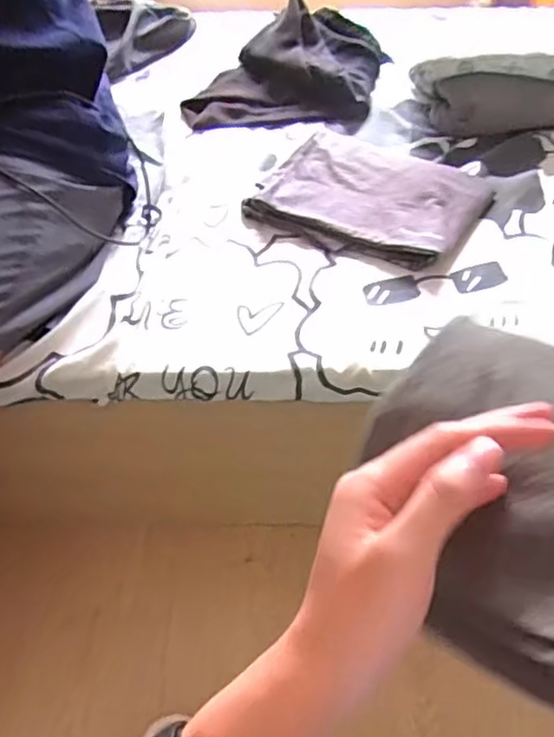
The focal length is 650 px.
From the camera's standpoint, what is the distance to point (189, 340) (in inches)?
29.29

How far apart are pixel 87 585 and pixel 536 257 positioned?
73.7cm

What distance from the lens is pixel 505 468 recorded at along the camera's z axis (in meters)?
0.346

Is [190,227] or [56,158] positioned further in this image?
[190,227]

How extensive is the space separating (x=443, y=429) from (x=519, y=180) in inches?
29.25

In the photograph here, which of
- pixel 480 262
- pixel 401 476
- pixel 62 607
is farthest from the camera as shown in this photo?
pixel 62 607

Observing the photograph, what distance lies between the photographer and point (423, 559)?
254mm

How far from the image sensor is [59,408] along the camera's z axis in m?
0.922

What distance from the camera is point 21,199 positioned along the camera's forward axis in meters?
0.730

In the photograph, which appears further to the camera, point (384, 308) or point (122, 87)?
point (122, 87)

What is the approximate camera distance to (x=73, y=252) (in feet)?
2.614

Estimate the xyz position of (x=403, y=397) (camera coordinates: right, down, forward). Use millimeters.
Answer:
(74, 17, 380)

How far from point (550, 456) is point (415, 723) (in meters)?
0.576

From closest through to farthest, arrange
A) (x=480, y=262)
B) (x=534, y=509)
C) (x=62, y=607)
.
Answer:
(x=534, y=509) → (x=480, y=262) → (x=62, y=607)

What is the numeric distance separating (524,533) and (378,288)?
1.602 ft

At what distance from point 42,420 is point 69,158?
358 millimetres

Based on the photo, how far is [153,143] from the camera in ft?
3.326

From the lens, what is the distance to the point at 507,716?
2.592 ft

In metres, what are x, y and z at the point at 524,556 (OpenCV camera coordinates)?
(0.123, 0.094, 0.325)

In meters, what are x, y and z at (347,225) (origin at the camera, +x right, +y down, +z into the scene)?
(0.090, -0.183, 0.840)

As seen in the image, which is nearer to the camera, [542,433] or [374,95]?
[542,433]

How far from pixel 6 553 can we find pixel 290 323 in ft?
1.670

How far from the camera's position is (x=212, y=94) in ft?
3.522
